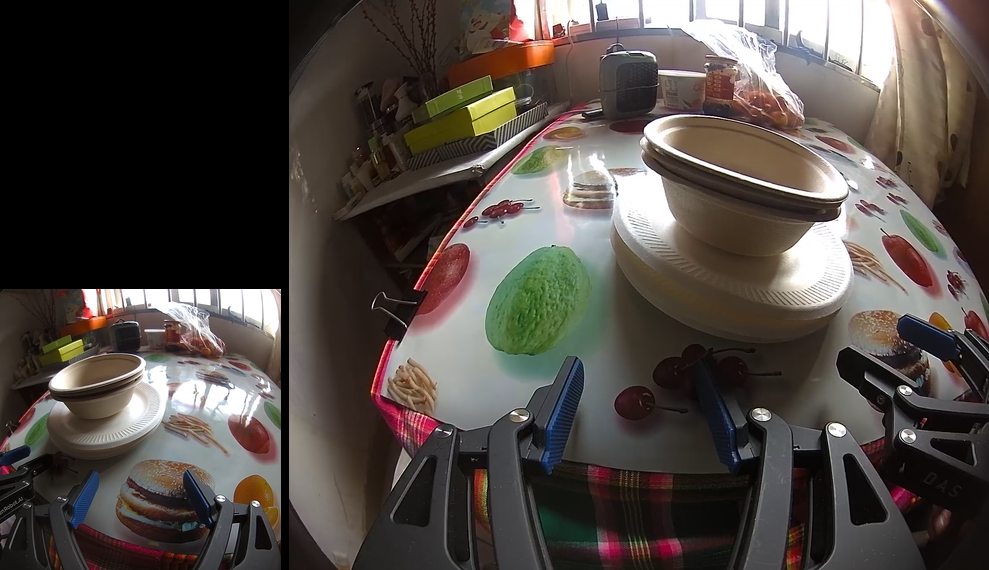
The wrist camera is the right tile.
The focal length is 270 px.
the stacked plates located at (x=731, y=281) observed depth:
0.128m
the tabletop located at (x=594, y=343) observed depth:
0.146m
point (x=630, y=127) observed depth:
0.378m
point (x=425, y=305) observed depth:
0.169m
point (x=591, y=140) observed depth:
0.344m
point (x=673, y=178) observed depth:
0.116m
